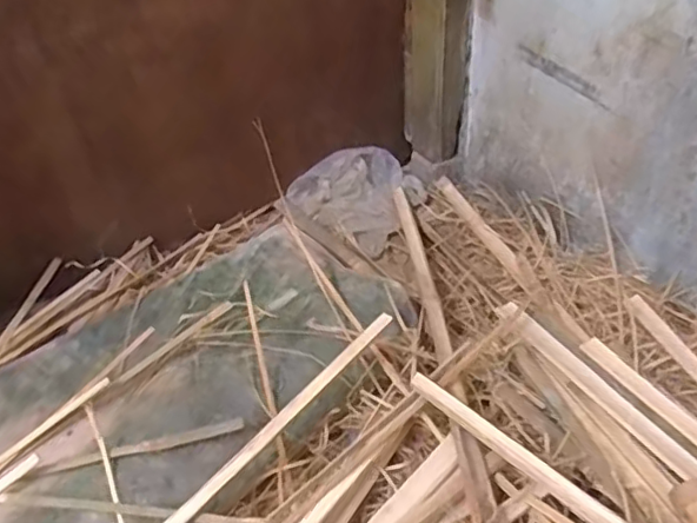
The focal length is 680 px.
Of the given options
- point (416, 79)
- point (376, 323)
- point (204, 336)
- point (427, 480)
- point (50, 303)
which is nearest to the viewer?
point (427, 480)

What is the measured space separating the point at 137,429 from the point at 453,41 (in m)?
0.735

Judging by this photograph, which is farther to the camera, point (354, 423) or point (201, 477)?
point (354, 423)

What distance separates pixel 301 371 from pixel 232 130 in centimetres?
45.3

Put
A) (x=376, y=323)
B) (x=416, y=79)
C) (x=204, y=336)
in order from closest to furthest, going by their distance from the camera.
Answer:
(x=376, y=323) < (x=204, y=336) < (x=416, y=79)

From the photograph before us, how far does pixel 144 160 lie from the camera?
3.410 ft

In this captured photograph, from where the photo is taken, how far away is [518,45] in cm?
99.1

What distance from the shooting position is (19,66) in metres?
0.898

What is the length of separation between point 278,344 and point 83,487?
27.0cm

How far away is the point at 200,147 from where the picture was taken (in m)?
1.073

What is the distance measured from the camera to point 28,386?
836 mm

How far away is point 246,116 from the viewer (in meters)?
1.076

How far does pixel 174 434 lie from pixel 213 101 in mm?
519

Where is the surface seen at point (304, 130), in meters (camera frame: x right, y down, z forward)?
(-0.074, -0.221, 1.140)

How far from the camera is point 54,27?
34.57 inches

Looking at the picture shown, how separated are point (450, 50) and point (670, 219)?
0.433 metres

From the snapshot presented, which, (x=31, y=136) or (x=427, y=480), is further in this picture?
(x=31, y=136)

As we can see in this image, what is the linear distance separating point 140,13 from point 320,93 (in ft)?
1.029

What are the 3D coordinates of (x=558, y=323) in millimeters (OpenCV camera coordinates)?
(275, 81, 885)

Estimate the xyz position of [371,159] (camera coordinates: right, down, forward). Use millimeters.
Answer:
(41, -184, 1221)

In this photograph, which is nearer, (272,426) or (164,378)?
(272,426)

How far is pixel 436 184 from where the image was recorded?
3.961 feet

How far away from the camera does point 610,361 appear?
0.797 m
